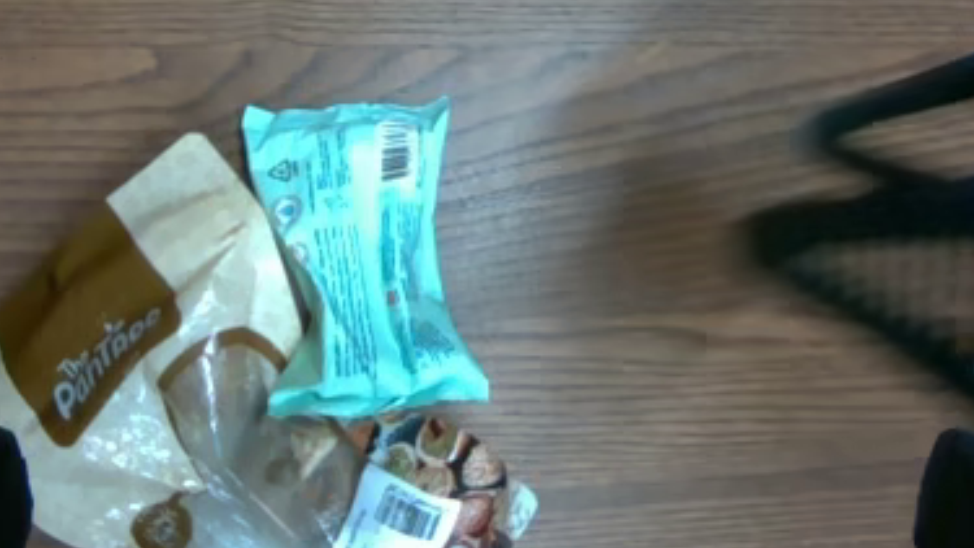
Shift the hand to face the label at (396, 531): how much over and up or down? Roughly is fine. Left by 0.02 meters, then down by 0.18 meters
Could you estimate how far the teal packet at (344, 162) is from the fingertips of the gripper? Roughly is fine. About 0.25 meters
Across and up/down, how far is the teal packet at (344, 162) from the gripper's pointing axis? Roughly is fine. Left by 0.05 meters, then down by 0.07 meters
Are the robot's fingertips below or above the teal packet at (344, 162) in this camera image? Below
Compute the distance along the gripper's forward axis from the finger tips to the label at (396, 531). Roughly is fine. About 0.15 meters
